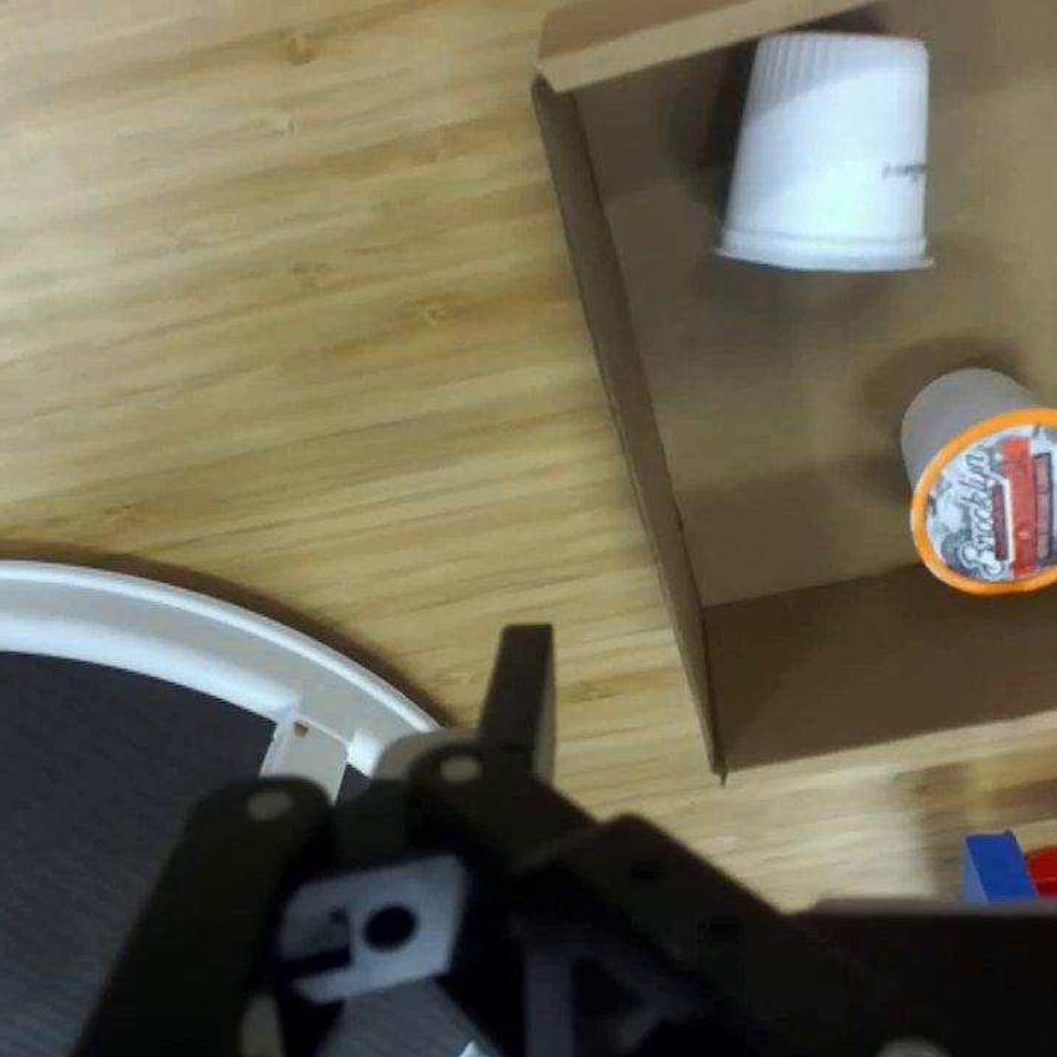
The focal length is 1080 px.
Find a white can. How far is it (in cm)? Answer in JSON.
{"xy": [830, 153], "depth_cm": 21.4}
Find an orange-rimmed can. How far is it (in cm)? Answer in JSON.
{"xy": [1013, 501], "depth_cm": 25.7}
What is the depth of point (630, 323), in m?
0.280
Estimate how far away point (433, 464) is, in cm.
30.0
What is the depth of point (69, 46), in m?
0.242
